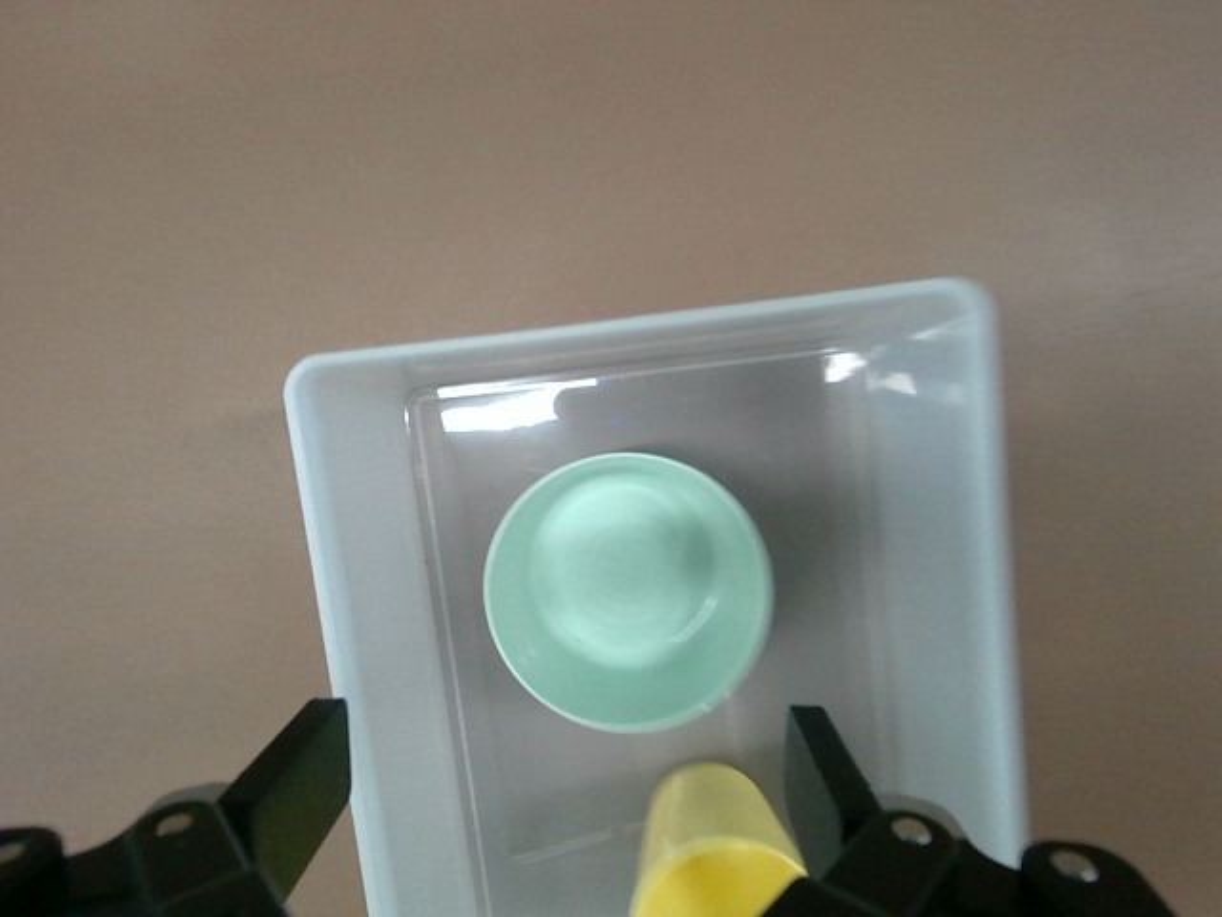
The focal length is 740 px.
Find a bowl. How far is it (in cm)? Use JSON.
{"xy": [625, 587], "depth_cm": 35.7}
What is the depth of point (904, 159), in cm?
34.0
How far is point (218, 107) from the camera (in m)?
0.344
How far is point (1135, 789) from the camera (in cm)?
35.8
